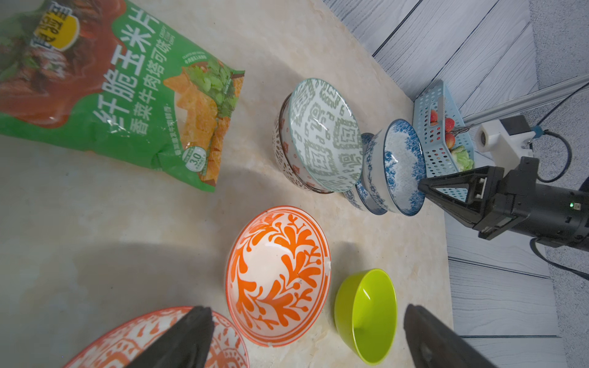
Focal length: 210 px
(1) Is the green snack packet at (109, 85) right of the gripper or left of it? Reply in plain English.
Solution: To center on the green snack packet at (109, 85), the arm must translate left.
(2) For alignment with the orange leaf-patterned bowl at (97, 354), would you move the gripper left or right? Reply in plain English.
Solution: To line up with the orange leaf-patterned bowl at (97, 354), the gripper must shift left.
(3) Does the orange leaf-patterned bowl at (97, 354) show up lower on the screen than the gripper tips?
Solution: Yes.
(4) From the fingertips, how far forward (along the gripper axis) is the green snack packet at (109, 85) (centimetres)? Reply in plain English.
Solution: Looking down the gripper's axis, the fingertips are behind the green snack packet at (109, 85) by 9.1 centimetres.
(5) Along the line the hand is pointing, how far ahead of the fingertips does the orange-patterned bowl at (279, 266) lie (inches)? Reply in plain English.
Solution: Only counting the approach direction, the orange-patterned bowl at (279, 266) is forward of the fingertip plane by 4.3 inches.
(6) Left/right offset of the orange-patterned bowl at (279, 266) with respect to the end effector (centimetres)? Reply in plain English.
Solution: The lateral move that lines the hand up with the orange-patterned bowl at (279, 266) is 2.3 centimetres left.
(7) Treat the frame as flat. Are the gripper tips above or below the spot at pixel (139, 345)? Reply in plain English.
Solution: The gripper tips appear above the spot at pixel (139, 345) in the frame.
